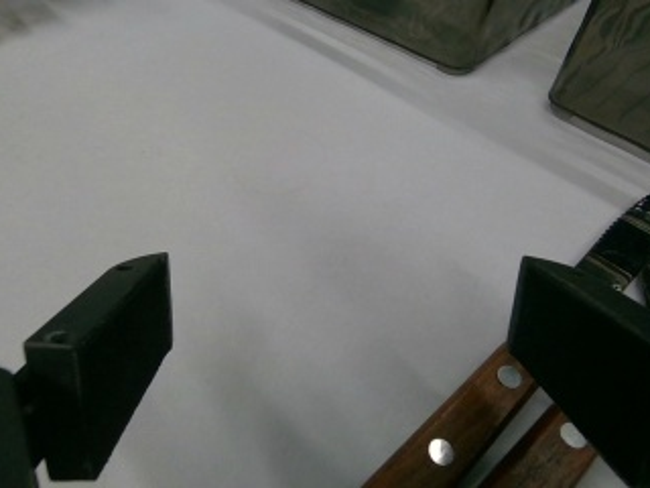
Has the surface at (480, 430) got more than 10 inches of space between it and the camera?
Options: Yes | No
No
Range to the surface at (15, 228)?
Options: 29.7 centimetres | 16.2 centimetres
16.2 centimetres
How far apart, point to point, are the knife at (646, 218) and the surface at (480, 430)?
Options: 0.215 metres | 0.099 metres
0.099 metres
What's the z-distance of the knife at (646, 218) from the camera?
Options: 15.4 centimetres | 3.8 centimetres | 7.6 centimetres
15.4 centimetres
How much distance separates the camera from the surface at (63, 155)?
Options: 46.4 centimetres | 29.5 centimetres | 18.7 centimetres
18.7 centimetres
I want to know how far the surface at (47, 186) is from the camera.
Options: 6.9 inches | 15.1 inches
6.9 inches
